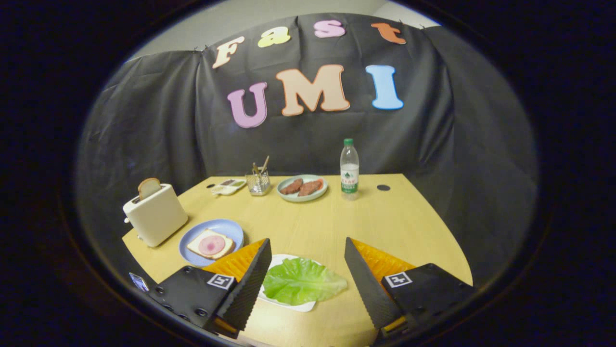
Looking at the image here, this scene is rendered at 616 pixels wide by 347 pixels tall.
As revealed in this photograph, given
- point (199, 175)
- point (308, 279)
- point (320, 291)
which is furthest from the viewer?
point (199, 175)

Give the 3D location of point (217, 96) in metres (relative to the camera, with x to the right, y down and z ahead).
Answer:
(-0.737, -0.744, 0.894)

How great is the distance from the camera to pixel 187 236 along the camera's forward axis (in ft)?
1.168

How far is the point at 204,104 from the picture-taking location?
0.919m

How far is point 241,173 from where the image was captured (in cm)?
109.2

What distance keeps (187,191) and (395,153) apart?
1285mm

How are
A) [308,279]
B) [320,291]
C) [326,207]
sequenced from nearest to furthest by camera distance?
[320,291]
[308,279]
[326,207]

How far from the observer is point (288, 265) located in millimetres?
279

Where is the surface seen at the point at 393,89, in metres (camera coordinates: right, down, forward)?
(0.447, -0.570, 0.646)

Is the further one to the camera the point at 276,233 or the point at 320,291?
the point at 276,233

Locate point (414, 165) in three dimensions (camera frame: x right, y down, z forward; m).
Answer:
(0.588, -0.093, 0.770)

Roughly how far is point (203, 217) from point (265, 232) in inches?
13.41

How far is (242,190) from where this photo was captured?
29.18 inches

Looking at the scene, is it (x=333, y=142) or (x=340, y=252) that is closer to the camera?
(x=340, y=252)

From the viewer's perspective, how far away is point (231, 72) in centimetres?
78.9

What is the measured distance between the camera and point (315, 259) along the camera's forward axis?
1.069 feet

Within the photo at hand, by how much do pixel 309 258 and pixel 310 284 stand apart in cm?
9.8

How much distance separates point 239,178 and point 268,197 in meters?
0.441

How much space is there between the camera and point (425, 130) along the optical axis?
671mm

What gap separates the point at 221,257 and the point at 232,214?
10.50 inches

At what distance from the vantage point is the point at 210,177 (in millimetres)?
1040

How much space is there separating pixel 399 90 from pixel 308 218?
0.877 meters

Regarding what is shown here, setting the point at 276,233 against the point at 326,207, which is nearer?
the point at 276,233
